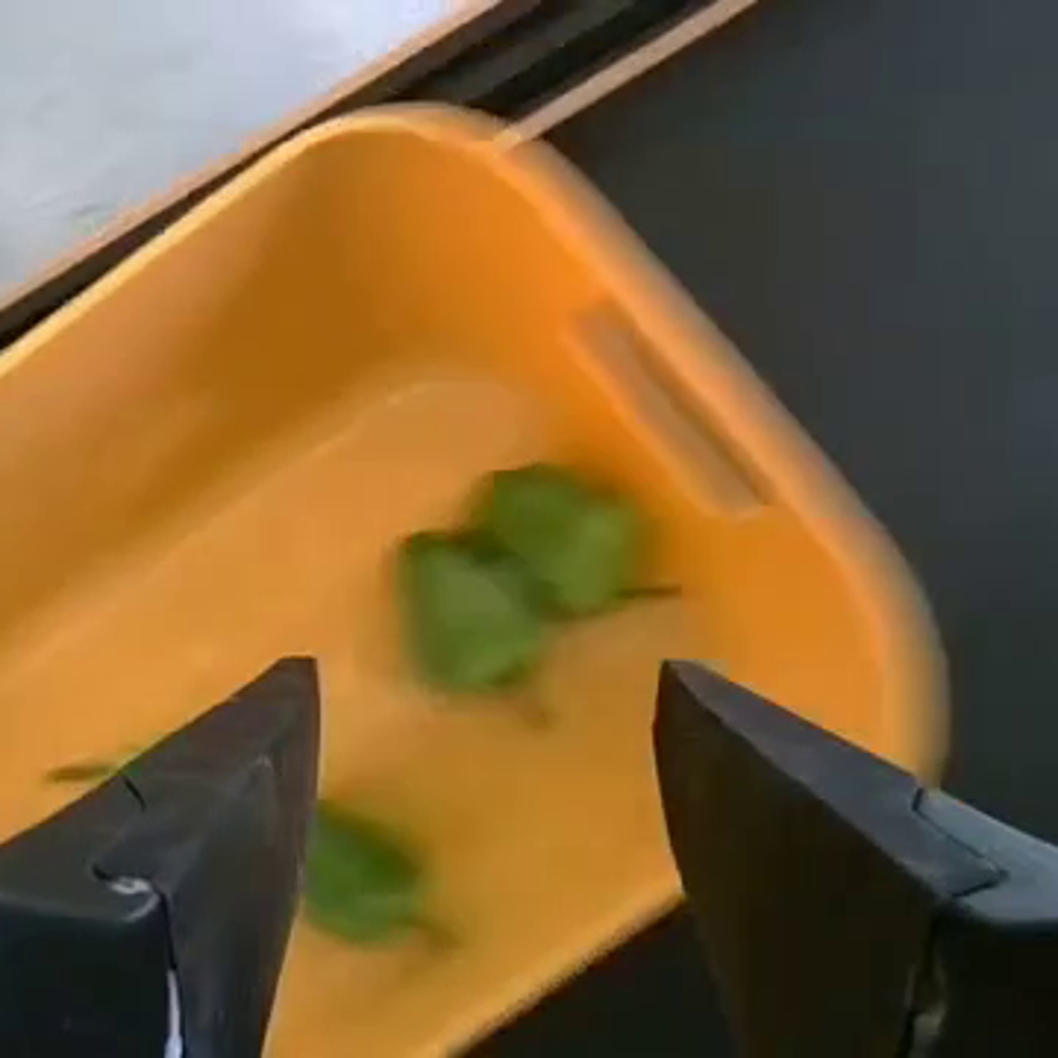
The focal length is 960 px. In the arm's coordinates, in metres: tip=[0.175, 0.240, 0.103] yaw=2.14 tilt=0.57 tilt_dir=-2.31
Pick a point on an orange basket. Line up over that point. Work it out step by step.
Orange basket: at (395, 324)
Spot straight below the gripper: (537, 718)
Gap right in the picture: about -0.030 m
Gap up in the picture: about 0.089 m
Picture right, in the arm's axes = (cos(yaw), sin(yaw)) = (cos(2.14), sin(2.14)) = (-0.539, 0.842)
Picture up, in the arm's axes = (-sin(yaw), cos(yaw)) = (-0.842, -0.539)
Move = gap right * picture right + gap up * picture up = -0.030 * (-0.539, 0.842) + 0.089 * (-0.842, -0.539) = (-0.059, -0.073) m
Target = tip + move = (0.175, 0.240) + (-0.059, -0.073) = (0.116, 0.167) m
Length of the move = sqrt((-0.059)^2 + (-0.073)^2) = 0.094 m
Lined up to begin with (within 0.02 m)? 0.094 >= 0.02, so no
